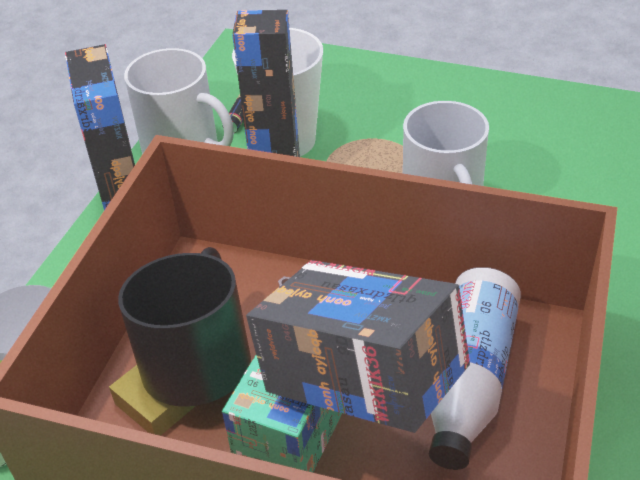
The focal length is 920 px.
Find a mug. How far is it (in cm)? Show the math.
Position in the image: (191, 347)
Opposite edges: (168, 256), (205, 403)
Size in the image = sqrt((205 - 168)^2 + (403 - 256)^2) = 152 px
Actual size: about 12.0 cm
Distance = focal length * actual size / size in the image = 920 * 12.0 / 152 = 72.6 cm
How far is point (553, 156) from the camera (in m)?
0.965
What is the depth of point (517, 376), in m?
0.762
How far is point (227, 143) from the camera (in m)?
0.945
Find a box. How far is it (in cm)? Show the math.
Position in the image: (362, 342)
Opposite edges: (249, 327), (469, 363)
Size in the image = sqrt((469 - 249)^2 + (363 - 327)^2) = 223 px
Actual size: about 15.2 cm
Distance = focal length * actual size / size in the image = 920 * 15.2 / 223 = 62.7 cm
